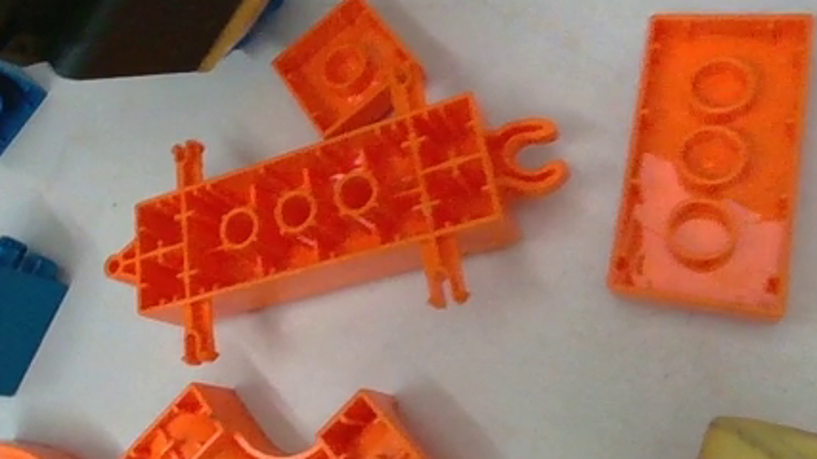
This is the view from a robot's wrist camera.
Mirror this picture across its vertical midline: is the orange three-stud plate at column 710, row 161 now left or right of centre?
left
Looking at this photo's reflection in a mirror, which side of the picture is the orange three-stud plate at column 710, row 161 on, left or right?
left
